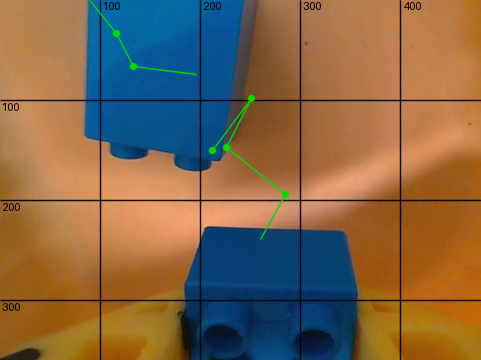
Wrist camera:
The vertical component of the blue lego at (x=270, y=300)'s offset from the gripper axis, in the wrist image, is 16 mm up.
